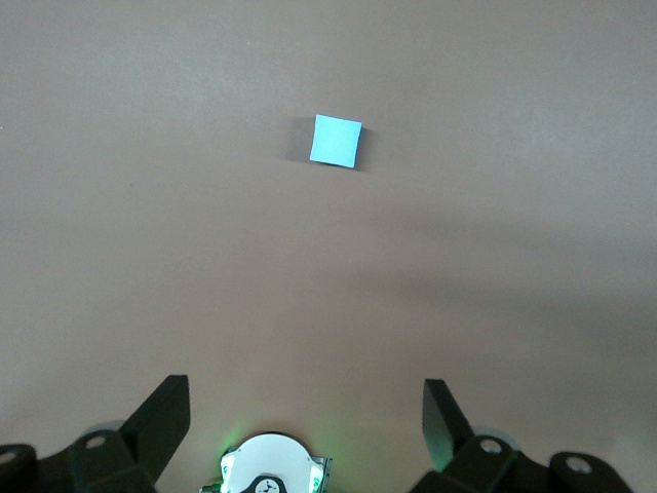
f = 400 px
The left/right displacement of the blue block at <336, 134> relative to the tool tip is 1.6 cm right.
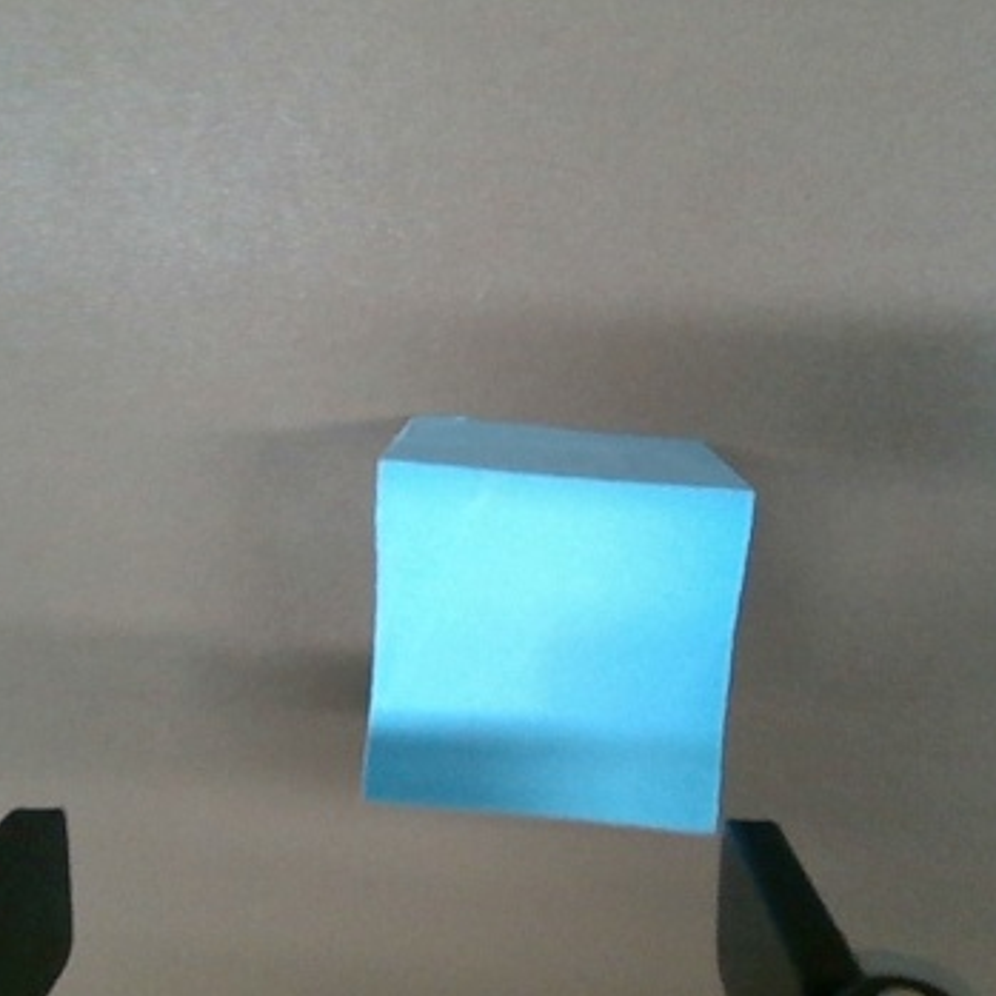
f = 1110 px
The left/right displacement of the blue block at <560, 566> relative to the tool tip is 2.5 cm right.
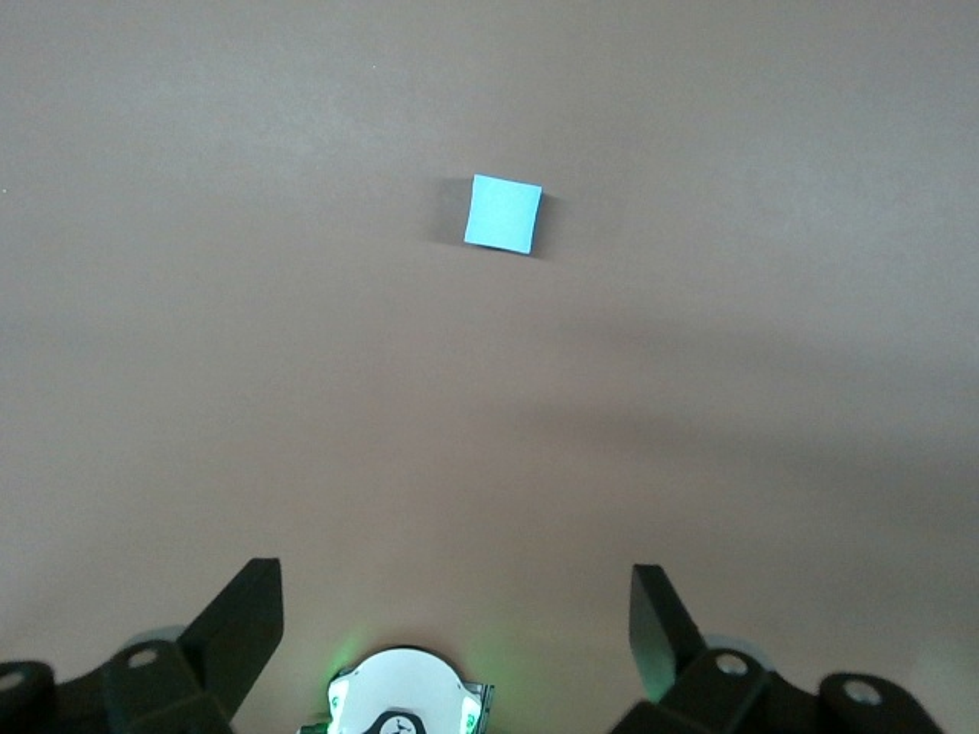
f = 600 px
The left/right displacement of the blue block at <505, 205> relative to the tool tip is 2.0 cm right.
